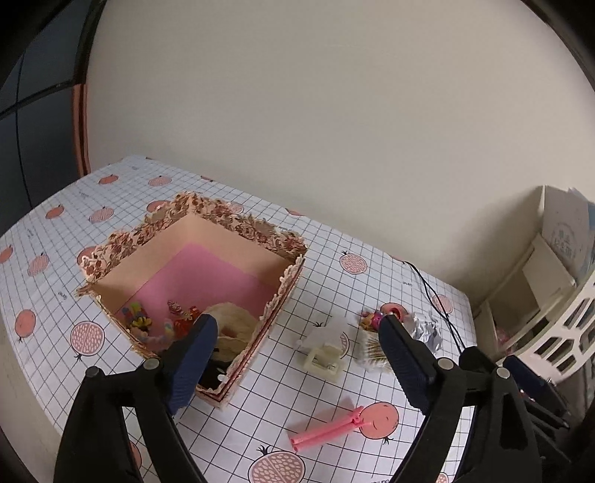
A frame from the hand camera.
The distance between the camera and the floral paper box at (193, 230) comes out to 39 cm.
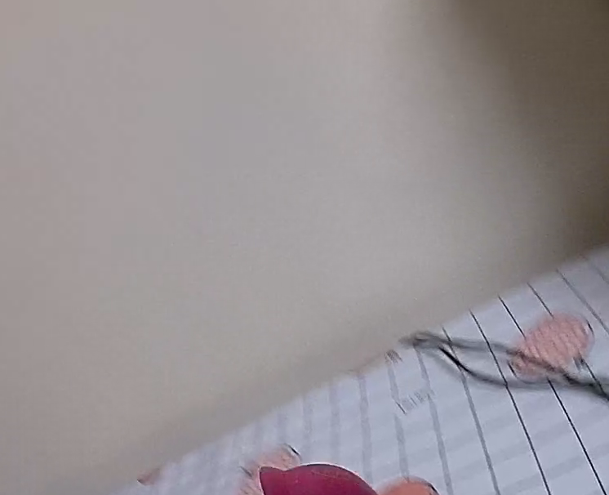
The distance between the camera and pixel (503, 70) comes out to 39 cm.
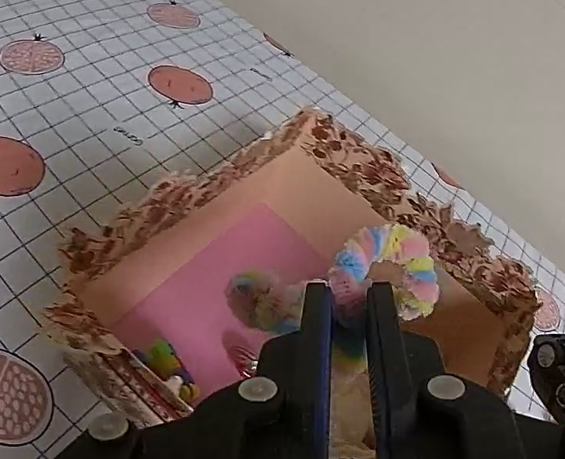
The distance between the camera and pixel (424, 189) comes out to 55 cm.
